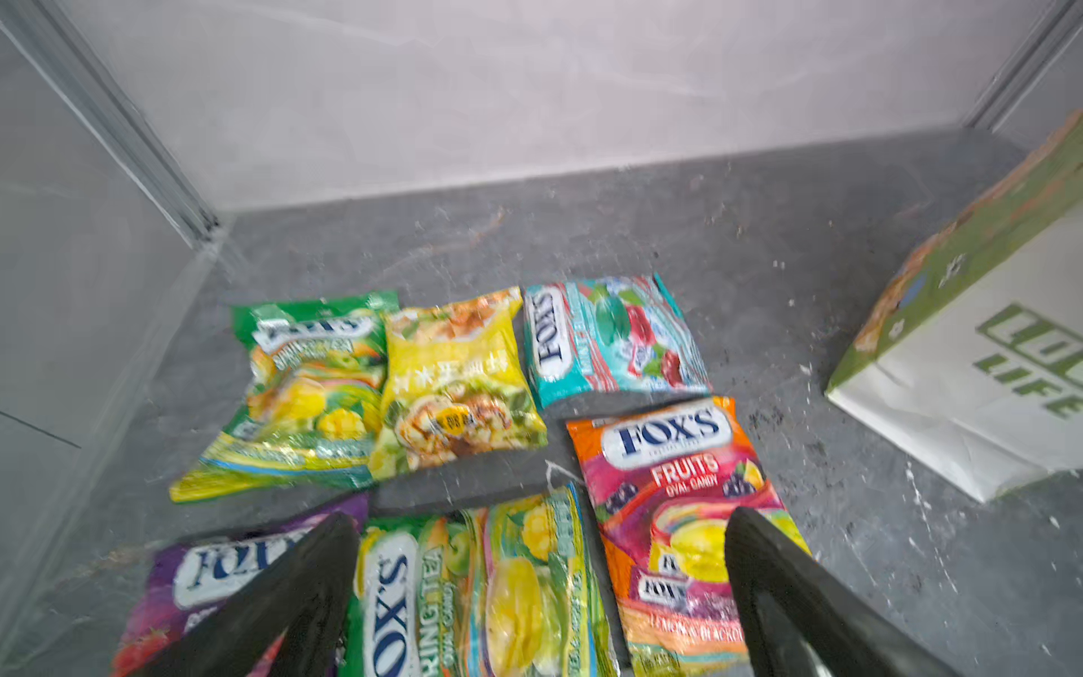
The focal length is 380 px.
**Pulling a string tight with the orange-and-pink packet at (675, 497) as the anchor and the yellow packet at (458, 387) as the far end, which way does it stretch in the image, left or right?**
Left

**If the image is turned a quarter turn clockwise, does the green-and-yellow packet at (306, 393) end up lower or higher than the orange-and-pink packet at (675, 497)?**
Higher

**With the camera held level facing south, which way from centre lies the green-and-yellow packet at (306, 393), west or east?**
East

**If the gripper were directly over the purple packet at (224, 574) but should be over the yellow packet at (458, 387), which way should it shift to correct the error, right or left?**
Right

**Which of the yellow packet at (458, 387) or the orange-and-pink packet at (675, 497) sits with a smaller gap to the image's lower border?**
The orange-and-pink packet

**To get the purple packet at (224, 574) more centred, should the arm rotate the camera a bit left?**
Yes

